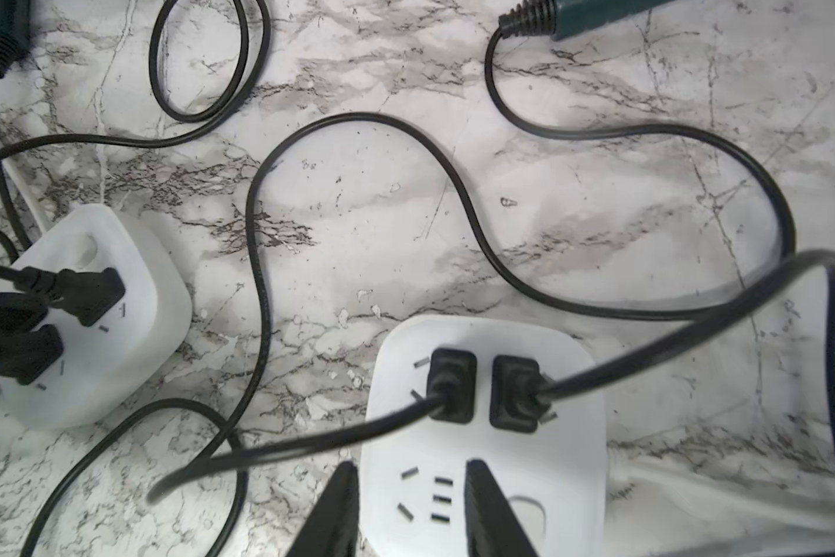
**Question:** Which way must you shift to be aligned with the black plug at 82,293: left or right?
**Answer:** Left, that's it.

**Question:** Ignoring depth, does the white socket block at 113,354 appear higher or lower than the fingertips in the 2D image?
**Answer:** In the 2D image, the white socket block at 113,354 appears higher than the fingertips.

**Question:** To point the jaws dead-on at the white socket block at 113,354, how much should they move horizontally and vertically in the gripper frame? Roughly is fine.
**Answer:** It's 16 cm to the left and 4 cm down.

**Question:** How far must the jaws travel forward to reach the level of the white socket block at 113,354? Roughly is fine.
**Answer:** Approx. 10 cm.

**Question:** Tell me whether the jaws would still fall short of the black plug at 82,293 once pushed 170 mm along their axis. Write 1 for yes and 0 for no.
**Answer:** 0

